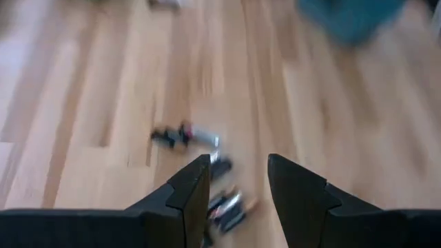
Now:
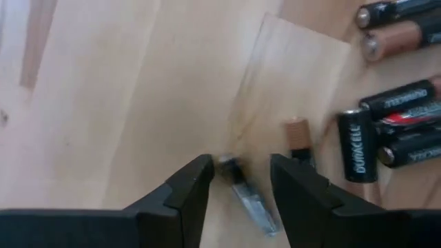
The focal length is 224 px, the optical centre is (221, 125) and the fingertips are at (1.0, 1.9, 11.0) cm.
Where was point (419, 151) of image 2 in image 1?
[228, 223]
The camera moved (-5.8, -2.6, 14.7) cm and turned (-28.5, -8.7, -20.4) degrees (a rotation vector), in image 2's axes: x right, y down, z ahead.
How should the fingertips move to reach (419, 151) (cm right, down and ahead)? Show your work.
In image 1: (228, 223)
Lens distortion: small
Without the rotation = (228, 223) rotated by (28.5, 8.7, 20.4) degrees = (247, 111)
Disparity in x = 247 − 419 = -172 px
Pixels from centre = 247 − 221 = 26 px
Depth = (focal length × move right − pixels from centre × move ahead) / disparity = (224 × (-5.8) − 26 × 14.7) / (-172) = (-1299.2 − 382.2) / (-172) = -1681.4 / (-172) = 9.8 cm
Right of the camera = (x − centre x) × depth / focal length = (419 − 221) × 9.8 / 224 = 8.7 cm
Down from the camera = (y − centre y) × depth / focal length = (151 − 125) × 9.8 / 224 = 1.1 cm
Offset = (right, down, depth) − fingertips = (8.7, 1.1, 9.8) − (1.0, 1.9, 11.0) = (7.7, -0.8, -1.2) cm
If I closed now, would that point be between the fingertips? no
